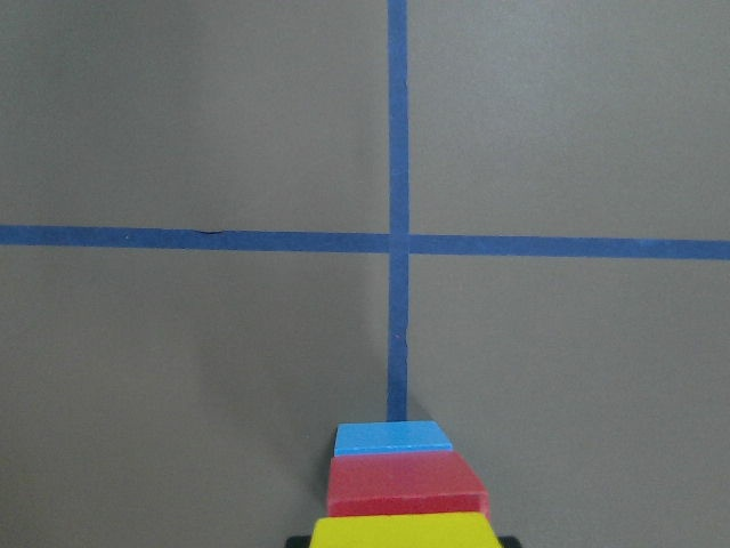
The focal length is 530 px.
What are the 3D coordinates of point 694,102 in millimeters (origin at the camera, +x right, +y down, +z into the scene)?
(173, -91, 276)

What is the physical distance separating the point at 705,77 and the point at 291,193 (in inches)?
8.89

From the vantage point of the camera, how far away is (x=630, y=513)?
263 millimetres

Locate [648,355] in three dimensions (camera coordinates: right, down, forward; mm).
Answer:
(144, 40, 268)

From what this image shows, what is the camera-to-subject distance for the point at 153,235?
0.877 feet

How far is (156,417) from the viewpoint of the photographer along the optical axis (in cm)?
26.2

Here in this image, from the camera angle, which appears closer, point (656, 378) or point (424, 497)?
point (424, 497)

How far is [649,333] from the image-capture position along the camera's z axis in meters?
0.269

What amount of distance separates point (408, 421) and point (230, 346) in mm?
96

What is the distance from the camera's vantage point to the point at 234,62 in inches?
10.77

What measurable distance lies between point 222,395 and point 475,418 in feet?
0.414

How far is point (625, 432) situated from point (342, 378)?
0.145 metres

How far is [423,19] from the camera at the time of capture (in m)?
0.277

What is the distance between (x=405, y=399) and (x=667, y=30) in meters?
0.237

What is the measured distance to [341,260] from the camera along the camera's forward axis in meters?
0.268

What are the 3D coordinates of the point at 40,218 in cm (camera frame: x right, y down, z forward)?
(-16.4, -2.9, 26.7)

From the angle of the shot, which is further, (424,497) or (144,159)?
(144,159)

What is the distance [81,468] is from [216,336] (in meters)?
0.092

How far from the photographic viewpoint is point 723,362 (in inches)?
10.58

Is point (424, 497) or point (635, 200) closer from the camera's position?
point (424, 497)

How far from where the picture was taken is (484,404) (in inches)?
10.45
